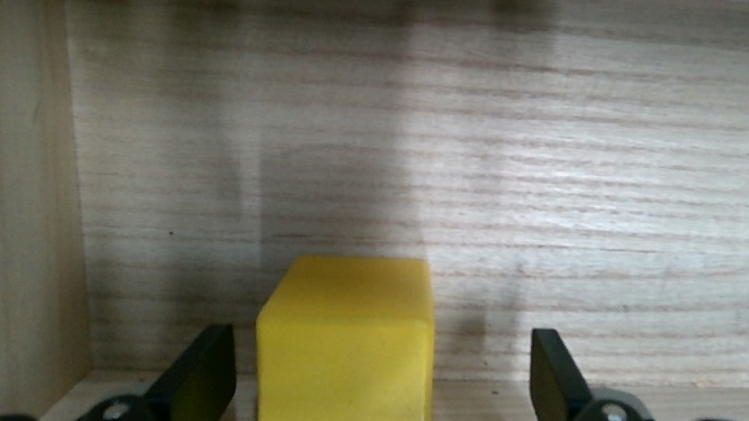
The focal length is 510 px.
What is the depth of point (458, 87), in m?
0.175
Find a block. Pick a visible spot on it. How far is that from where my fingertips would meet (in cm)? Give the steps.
Where the fingertips would meet: pixel (387, 340), depth: about 16.4 cm
Block: pixel (346, 325), depth: about 13.8 cm
Forward = object depth - fingertip depth = 13.8 - 16.4 = -2.6 cm
Right of the fingertips: about -1.0 cm
Down from the fingertips: about -1.4 cm
Distance = sqrt(forward^2 + right^2 + down^2) = sqrt((-2.6)^2 + (-1.0)^2 + (-1.4)^2) = 3.1 cm
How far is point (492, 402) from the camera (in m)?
0.183
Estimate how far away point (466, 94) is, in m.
0.175
